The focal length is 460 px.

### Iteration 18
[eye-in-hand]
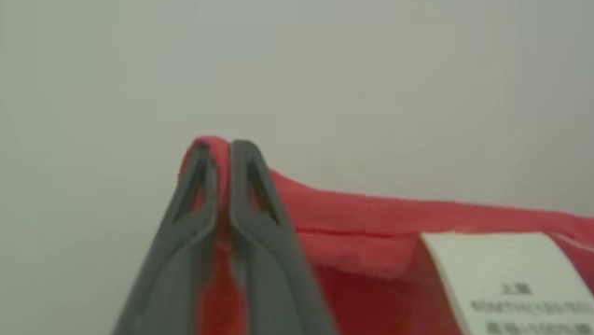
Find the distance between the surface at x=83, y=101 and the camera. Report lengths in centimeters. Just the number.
23.5
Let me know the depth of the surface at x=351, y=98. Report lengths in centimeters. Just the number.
35.5
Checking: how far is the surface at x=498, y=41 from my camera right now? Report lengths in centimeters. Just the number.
39.5

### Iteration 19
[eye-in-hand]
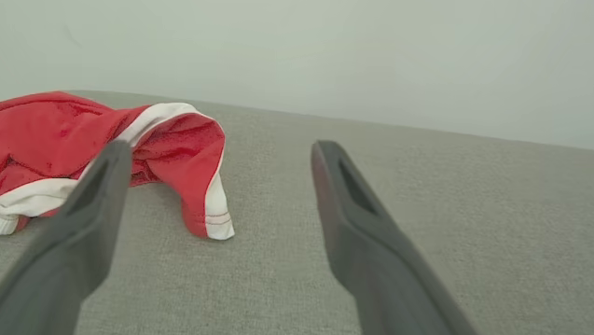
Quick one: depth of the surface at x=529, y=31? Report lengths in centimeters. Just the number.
60.5
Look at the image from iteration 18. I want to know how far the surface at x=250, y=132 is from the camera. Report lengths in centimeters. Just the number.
29.4
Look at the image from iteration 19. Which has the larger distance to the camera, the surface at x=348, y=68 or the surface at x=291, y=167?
surface at x=348, y=68
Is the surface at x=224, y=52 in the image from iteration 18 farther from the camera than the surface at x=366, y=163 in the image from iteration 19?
nope
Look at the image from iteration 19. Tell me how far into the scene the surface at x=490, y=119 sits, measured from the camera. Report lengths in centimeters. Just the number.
66.2
